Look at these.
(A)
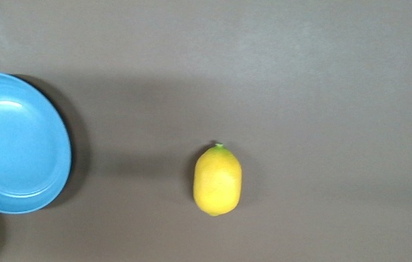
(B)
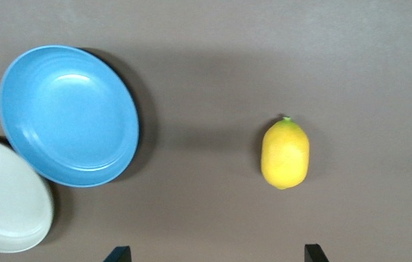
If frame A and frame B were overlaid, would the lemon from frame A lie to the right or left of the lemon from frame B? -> Left.
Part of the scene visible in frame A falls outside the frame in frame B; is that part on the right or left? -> Right.
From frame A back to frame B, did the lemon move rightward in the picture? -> Yes.
